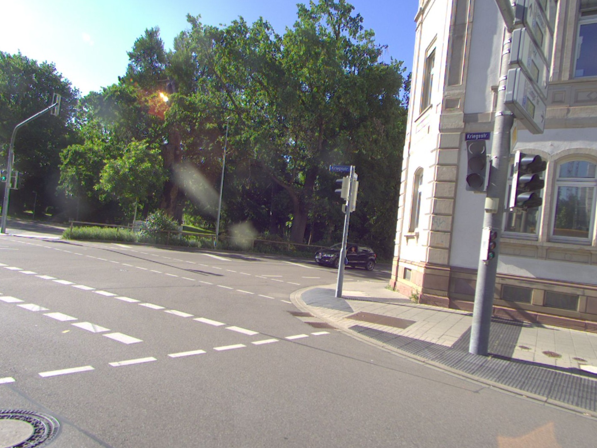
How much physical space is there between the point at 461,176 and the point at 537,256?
8.53 ft

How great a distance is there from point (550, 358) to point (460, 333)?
1.54m

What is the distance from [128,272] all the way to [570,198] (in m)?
11.4

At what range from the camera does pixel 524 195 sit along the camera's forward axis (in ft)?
20.7

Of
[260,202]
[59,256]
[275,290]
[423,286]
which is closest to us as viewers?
[423,286]

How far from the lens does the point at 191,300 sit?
8672 millimetres

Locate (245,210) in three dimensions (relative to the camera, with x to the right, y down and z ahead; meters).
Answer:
(-8.47, -2.02, 67.29)

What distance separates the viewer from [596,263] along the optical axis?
30.8 ft

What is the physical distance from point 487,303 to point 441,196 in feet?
16.1

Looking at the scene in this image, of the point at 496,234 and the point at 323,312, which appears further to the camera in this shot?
the point at 323,312

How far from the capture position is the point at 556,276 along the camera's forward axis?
9762 millimetres

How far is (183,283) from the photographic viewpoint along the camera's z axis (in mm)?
10912

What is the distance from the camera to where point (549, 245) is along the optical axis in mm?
9799

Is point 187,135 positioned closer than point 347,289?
No

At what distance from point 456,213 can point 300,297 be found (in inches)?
181

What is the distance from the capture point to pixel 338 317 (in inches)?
341

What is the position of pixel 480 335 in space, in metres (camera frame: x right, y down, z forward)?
(2.90, 1.72, 6.69)

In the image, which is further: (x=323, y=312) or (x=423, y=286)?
(x=423, y=286)

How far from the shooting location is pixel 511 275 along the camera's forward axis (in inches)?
402

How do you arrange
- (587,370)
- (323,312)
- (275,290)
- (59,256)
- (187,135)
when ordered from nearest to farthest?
(587,370)
(323,312)
(275,290)
(59,256)
(187,135)

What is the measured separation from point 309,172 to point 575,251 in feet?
80.3

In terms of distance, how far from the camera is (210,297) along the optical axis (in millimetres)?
9170

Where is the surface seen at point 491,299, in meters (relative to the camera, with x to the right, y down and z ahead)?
(3.06, 1.16, 6.68)
